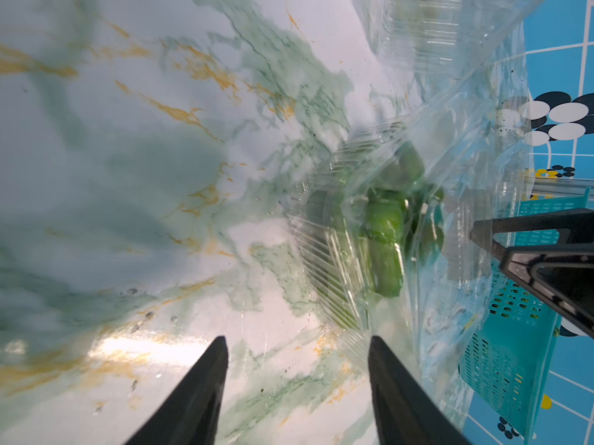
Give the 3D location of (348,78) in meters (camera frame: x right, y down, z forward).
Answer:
(0.034, -0.091, 0.164)

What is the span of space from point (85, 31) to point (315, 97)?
10.8cm

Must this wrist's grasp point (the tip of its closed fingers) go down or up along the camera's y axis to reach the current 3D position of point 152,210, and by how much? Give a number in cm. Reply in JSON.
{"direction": "up", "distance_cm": 5.0}

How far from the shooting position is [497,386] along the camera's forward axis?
384mm

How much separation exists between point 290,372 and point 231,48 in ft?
0.619

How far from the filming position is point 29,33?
73mm

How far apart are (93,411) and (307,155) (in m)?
0.152

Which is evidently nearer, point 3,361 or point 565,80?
point 3,361

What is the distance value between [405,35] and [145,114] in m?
0.204

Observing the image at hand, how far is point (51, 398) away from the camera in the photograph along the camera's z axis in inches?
3.76

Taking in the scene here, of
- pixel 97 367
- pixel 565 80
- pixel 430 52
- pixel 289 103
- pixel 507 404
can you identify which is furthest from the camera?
pixel 565 80

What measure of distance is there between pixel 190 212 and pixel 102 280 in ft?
0.135

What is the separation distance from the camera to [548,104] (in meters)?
0.496

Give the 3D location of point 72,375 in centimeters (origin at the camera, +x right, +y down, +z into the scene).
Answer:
(-8.7, 5.5, 9.8)

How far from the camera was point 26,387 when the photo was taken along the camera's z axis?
90 millimetres

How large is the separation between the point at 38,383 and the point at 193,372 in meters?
0.067

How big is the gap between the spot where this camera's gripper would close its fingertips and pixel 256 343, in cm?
6.7

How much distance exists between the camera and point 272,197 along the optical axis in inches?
5.62

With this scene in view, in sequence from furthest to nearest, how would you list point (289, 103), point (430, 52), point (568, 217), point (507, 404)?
point (507, 404) → point (430, 52) → point (568, 217) → point (289, 103)

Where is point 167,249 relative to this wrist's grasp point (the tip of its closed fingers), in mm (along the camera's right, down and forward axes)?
(-57, -34, 14)

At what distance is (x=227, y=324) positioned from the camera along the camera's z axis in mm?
139

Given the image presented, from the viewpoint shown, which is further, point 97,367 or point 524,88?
point 524,88

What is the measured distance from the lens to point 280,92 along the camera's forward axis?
0.132 metres

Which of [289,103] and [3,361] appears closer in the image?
[3,361]

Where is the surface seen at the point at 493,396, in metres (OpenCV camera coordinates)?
(0.304, 0.253, 0.405)

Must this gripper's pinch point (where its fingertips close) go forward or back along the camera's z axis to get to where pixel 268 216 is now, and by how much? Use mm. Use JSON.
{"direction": "forward", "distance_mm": 46}

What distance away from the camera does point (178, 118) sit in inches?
4.08
